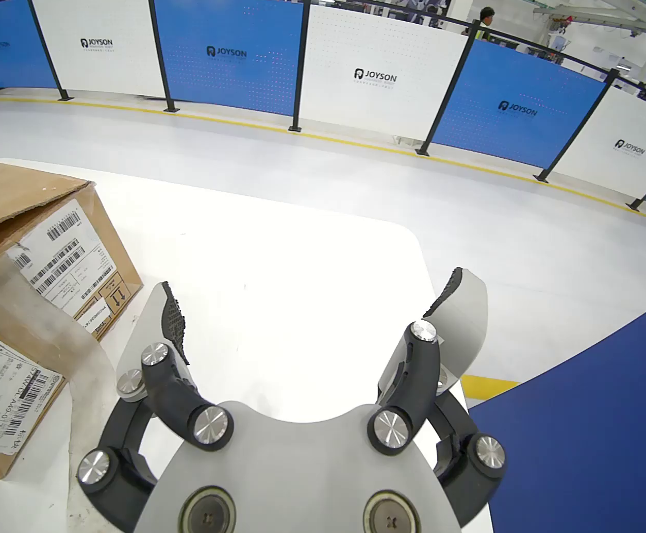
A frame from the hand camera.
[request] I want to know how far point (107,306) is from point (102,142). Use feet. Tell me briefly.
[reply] 8.0 ft
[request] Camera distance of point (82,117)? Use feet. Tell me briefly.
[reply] About 6.9 ft from the camera.
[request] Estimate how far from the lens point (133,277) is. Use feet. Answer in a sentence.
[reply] Point (133,277) sits about 1.0 ft away.
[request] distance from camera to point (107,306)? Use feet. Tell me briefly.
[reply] 0.9 ft or so.
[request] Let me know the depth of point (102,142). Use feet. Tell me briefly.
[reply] 6.1 ft.
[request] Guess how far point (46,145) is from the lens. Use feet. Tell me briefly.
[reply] 5.6 ft, roughly.
